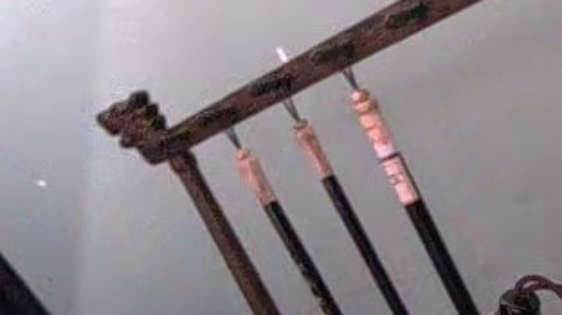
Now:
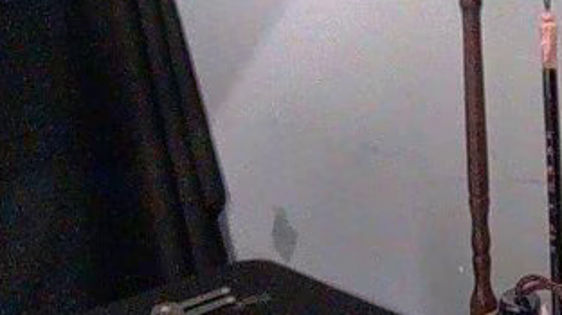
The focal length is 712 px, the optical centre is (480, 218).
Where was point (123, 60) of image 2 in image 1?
out of view
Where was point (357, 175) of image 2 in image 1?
out of view
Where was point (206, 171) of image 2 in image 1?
out of view
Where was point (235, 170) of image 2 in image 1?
out of view
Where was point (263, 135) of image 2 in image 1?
out of view
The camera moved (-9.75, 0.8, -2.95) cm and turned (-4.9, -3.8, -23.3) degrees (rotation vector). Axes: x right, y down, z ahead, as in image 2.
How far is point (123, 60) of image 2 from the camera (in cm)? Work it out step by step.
Match in image 1: out of view, so can't triangulate
Depth: about 93.1 cm
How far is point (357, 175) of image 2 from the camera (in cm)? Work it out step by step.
Match in image 1: out of view, so can't triangulate
Depth: about 76.9 cm
